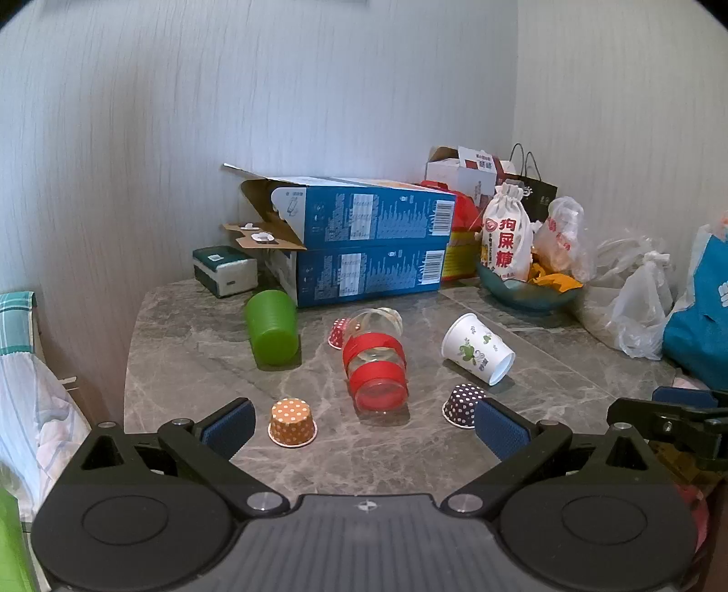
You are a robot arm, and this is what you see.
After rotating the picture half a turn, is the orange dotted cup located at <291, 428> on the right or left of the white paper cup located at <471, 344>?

right

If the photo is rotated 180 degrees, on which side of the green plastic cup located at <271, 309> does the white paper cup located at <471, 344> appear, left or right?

left

